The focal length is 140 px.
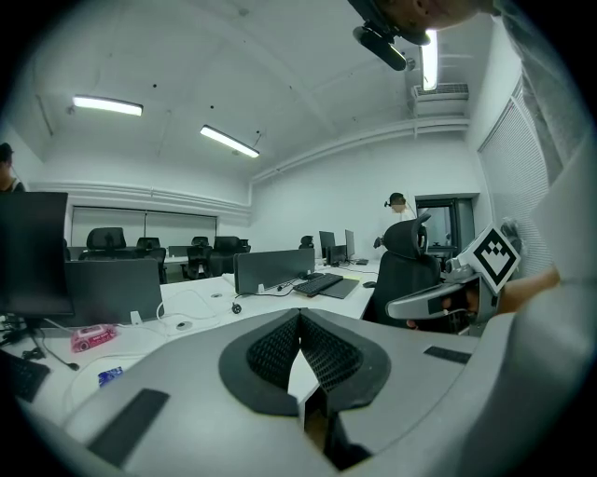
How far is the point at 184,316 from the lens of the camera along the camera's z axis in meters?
0.465

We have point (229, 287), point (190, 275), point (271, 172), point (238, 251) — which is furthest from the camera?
point (271, 172)

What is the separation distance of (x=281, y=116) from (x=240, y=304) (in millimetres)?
3114

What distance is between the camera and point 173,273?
7.523 feet

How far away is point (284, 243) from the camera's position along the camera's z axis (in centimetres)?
338.1

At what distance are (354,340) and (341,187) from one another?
9.460 feet

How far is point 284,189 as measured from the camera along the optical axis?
3.460 m

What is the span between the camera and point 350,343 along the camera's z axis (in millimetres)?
54

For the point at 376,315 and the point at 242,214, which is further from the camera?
the point at 242,214

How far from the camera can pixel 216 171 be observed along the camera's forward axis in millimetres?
3090

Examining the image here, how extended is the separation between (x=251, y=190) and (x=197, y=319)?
3923 mm

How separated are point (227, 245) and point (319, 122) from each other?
2.849 metres

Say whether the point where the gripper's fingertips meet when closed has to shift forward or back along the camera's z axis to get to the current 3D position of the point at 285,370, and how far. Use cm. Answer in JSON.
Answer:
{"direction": "back", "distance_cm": 3.7}

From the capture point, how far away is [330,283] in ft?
2.918

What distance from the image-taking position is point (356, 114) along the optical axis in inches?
78.59

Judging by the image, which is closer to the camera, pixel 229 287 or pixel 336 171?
pixel 229 287

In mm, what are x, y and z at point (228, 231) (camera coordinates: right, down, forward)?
(-1969, -235, 3773)

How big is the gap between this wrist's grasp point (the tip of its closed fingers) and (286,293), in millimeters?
779

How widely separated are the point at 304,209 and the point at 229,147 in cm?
231.8

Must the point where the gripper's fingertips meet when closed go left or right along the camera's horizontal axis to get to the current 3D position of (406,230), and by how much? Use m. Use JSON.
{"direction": "right", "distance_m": 0.378}

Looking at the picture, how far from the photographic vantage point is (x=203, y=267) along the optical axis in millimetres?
2532

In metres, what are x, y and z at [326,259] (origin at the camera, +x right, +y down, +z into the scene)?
(0.371, 0.246, 1.709)

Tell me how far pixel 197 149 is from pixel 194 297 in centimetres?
353.0

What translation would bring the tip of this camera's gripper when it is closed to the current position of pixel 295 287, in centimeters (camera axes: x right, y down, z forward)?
(-1.9, 22.9, 69.3)

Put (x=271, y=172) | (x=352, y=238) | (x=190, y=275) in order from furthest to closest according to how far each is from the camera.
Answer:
(x=271, y=172) > (x=190, y=275) > (x=352, y=238)

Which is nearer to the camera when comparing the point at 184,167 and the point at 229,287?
the point at 229,287

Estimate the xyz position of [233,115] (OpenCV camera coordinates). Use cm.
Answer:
(-120.4, -236.1, 201.9)
